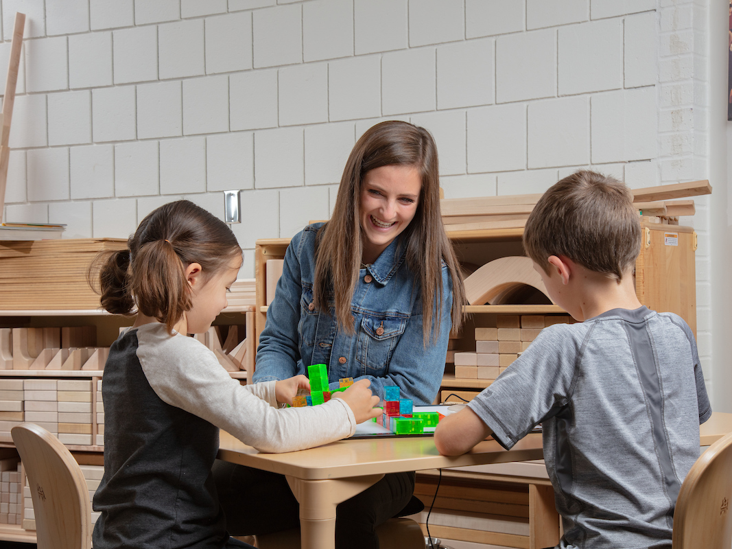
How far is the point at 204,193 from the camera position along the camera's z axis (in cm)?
338

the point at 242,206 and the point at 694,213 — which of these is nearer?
the point at 694,213

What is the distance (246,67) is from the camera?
3.30 meters

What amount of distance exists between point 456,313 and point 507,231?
26.7 inches

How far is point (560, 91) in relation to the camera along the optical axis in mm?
2766

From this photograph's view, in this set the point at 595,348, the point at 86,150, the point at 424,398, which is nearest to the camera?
the point at 595,348

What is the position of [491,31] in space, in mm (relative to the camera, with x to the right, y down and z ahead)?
(539, -1042, 2880)

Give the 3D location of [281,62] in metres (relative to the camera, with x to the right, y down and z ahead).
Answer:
(-0.41, -1.03, 3.24)

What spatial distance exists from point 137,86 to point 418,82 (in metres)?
1.51

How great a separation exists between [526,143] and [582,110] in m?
0.25

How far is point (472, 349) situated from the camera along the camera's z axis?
2.88 m

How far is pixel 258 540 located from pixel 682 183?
5.67 ft

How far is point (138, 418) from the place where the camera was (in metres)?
1.21

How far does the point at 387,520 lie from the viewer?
1593mm

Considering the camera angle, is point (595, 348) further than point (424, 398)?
No

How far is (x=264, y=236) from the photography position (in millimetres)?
3283

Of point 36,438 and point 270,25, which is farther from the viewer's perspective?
point 270,25

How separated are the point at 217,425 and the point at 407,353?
0.62 m

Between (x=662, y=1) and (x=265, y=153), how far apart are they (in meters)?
1.83

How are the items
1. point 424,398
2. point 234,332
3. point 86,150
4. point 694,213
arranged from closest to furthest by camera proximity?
point 424,398
point 694,213
point 234,332
point 86,150

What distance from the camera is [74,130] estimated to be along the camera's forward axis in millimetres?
3574

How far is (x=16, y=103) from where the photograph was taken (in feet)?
11.9

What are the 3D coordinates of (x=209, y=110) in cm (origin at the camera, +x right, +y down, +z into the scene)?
(-79, -83, 337)
